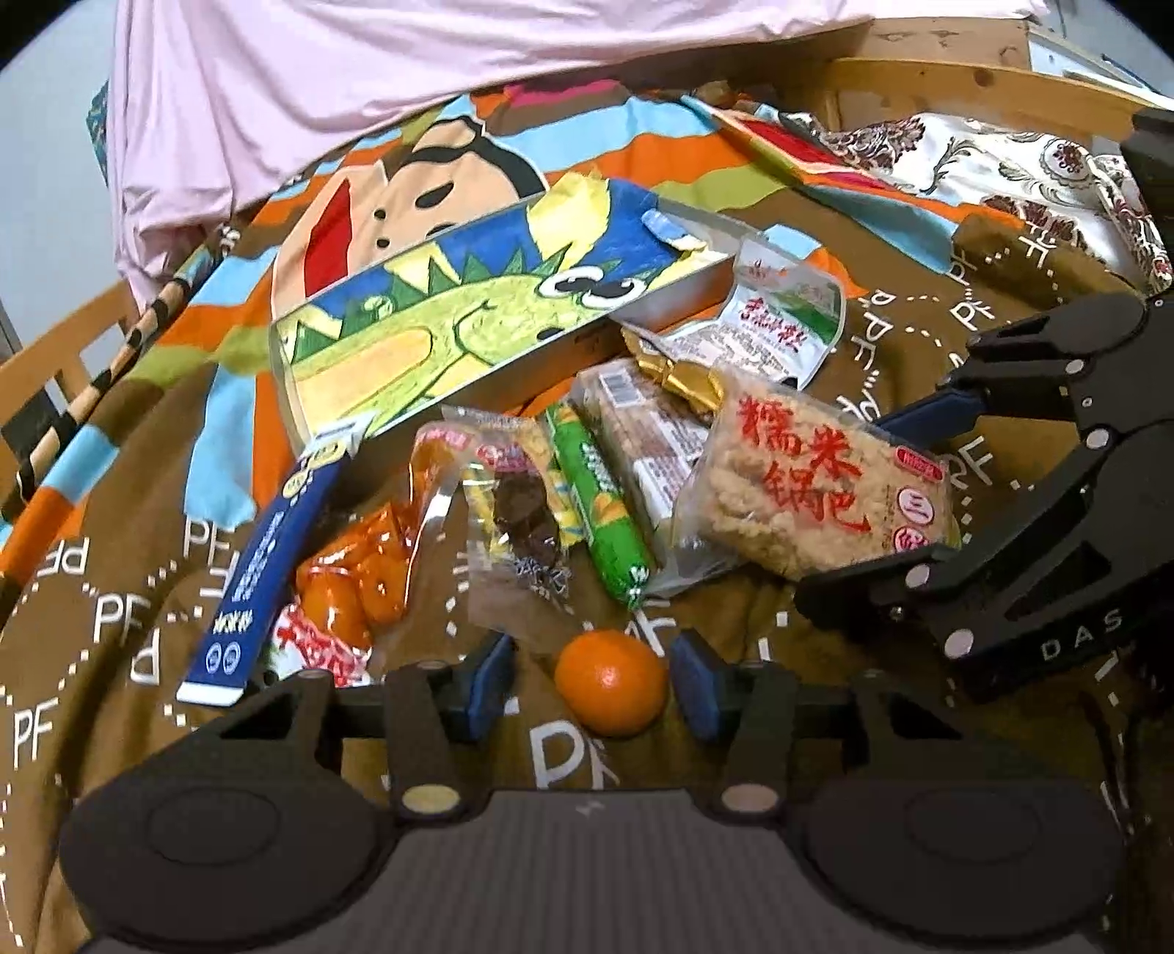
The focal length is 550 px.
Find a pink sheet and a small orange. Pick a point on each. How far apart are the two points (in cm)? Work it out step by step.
Pink sheet: pixel (234, 107), depth ~ 55.1 cm
Small orange: pixel (609, 677), depth ~ 14.4 cm
Gap across the image ~ 91.4 cm
Depth gap = 55.1 - 14.4 = 40.7 cm
Distance = sqrt(gap across the image**2 + depth gap**2) = sqrt(91.4**2 + 40.7**2) = 100.1 cm
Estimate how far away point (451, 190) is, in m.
0.49
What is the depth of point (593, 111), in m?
0.52
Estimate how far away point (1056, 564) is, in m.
0.08
